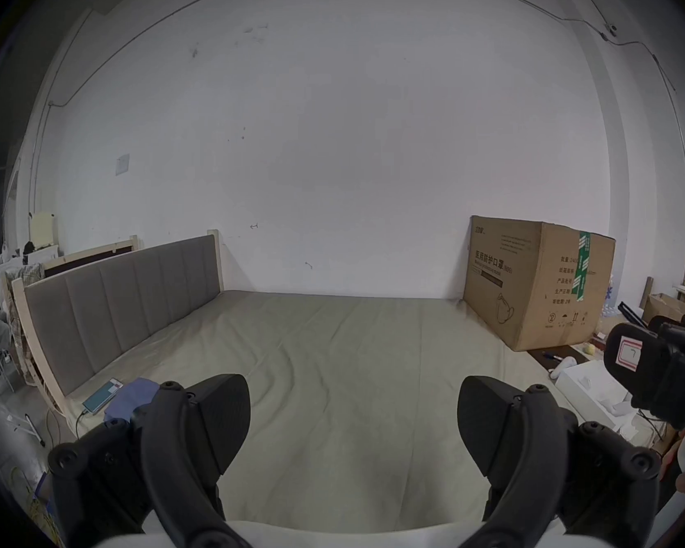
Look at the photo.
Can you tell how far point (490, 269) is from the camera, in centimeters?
I'd estimate 97.1 cm.
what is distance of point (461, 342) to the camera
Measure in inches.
I'd estimate 31.7 in.
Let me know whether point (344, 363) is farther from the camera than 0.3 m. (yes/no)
Yes
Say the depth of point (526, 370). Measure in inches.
About 23.0 in from the camera.
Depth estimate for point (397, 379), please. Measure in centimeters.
Roughly 62.7 cm from the viewpoint.
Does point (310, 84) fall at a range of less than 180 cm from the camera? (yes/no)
Yes
